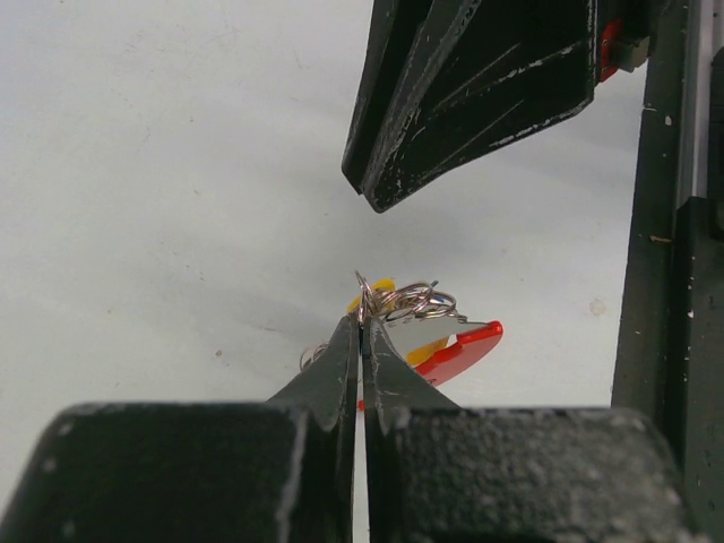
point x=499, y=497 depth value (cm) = 3
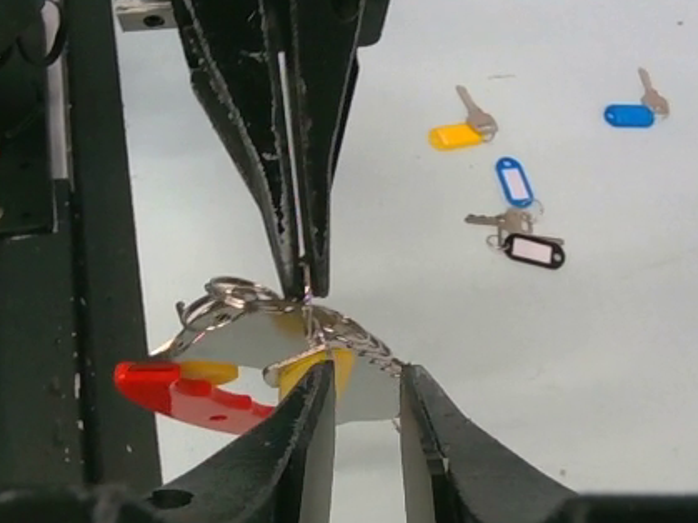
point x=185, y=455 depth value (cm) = 39
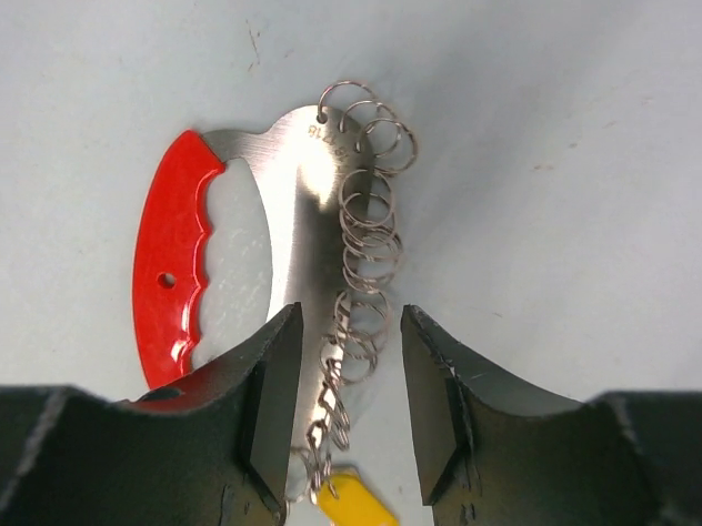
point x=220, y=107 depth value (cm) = 17
